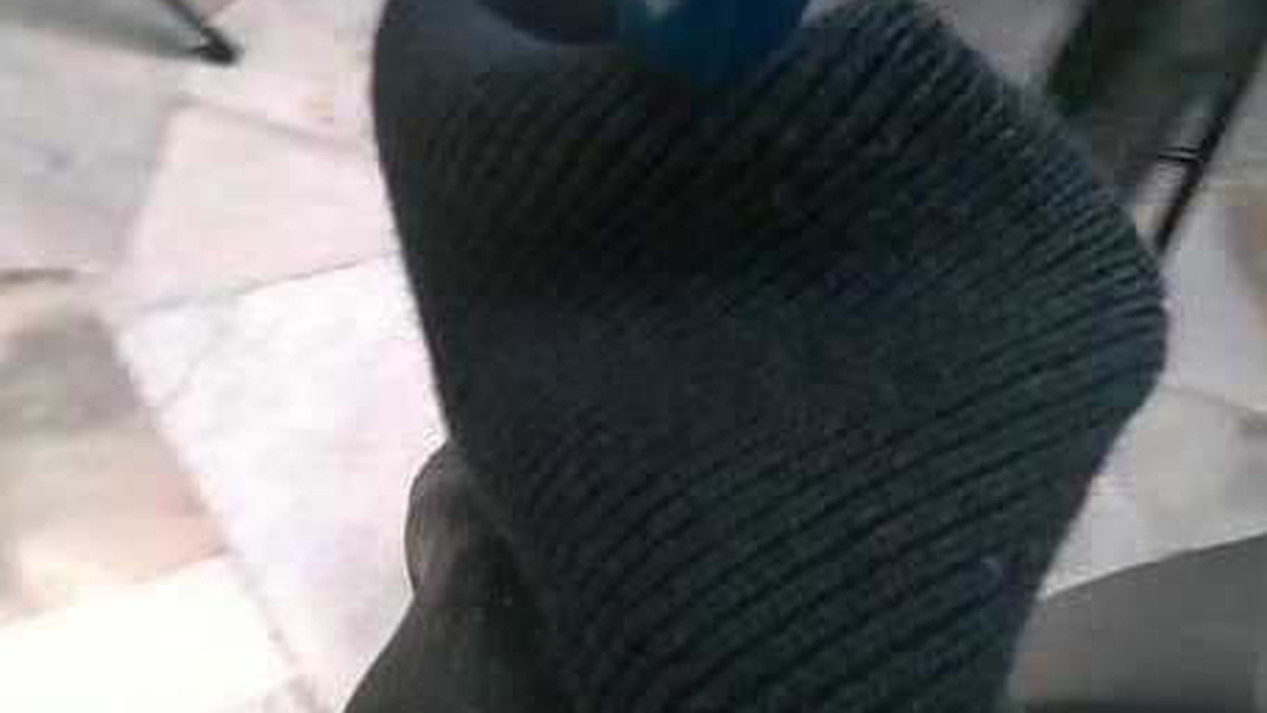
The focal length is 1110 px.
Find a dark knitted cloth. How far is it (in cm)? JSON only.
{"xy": [795, 343], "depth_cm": 5.7}
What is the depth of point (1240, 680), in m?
0.297
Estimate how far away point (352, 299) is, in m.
0.909
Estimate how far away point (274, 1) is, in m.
1.032
